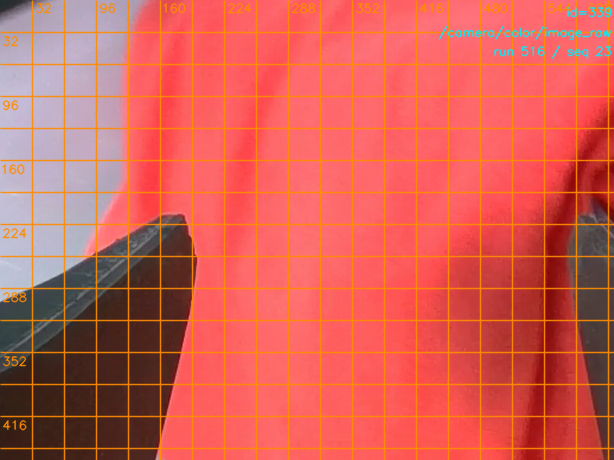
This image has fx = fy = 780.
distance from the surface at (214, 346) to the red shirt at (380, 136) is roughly 4 inches
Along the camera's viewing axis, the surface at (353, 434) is 9 inches out.
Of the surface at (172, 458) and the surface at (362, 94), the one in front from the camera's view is the surface at (362, 94).
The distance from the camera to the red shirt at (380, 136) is 9 inches.
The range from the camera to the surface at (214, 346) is 11 inches.
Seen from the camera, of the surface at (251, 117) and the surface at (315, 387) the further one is the surface at (251, 117).
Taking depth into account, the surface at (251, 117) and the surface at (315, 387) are 4 inches apart.
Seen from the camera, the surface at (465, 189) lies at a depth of 7 inches.
